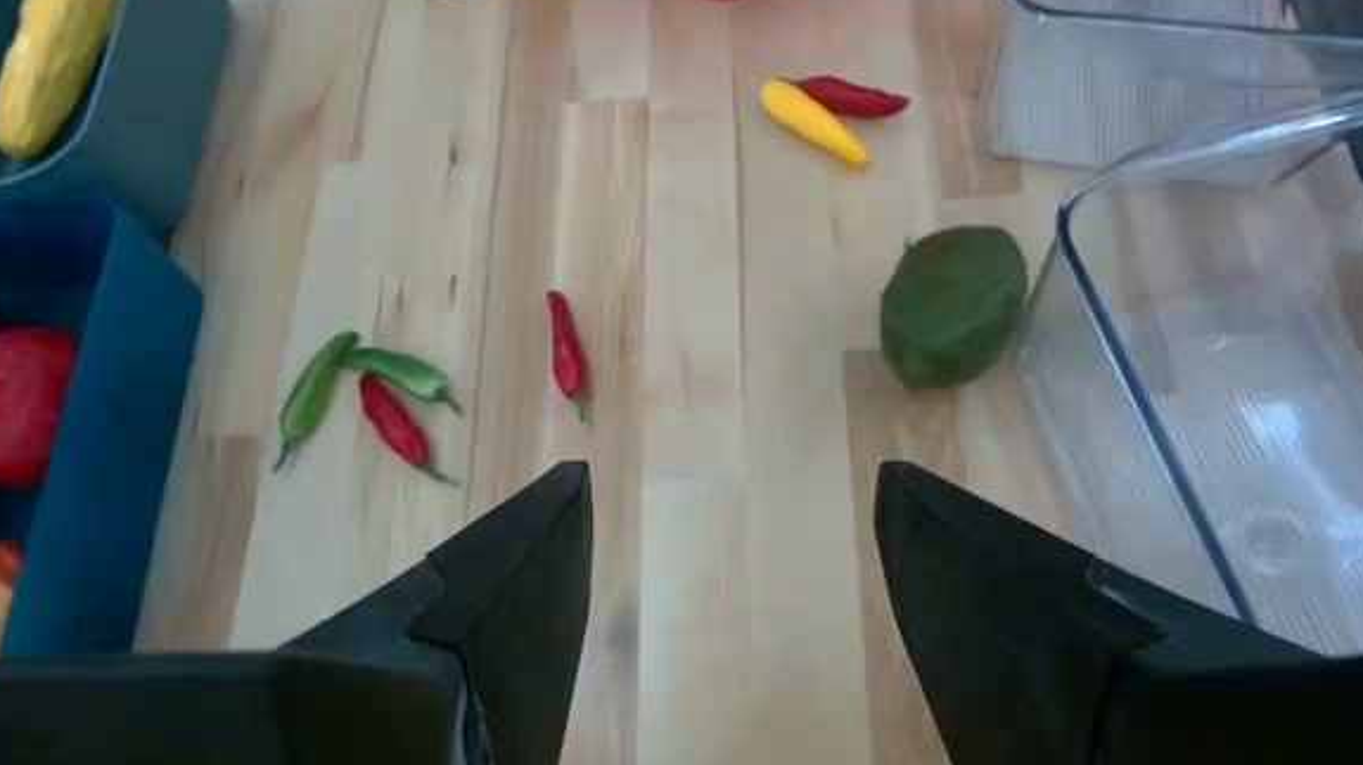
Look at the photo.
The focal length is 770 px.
In this image, the depth of the green chili @ [311, 394] is roughly 14 inches.
Seen from the camera, the small red chili @ [401, 432] lies at a depth of 13 inches.
The width of the round green vegetable @ [954, 297] is 2 inches.
